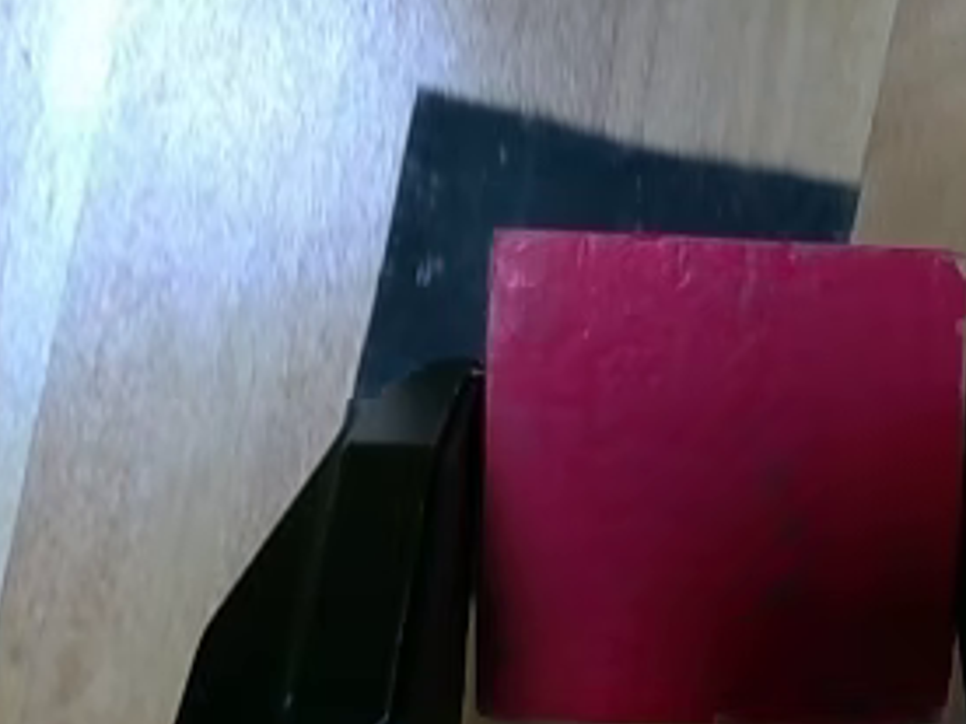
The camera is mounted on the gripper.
The range from the camera to the red block is 0.11 m.
In reality, the red block is 0.04 m wide.
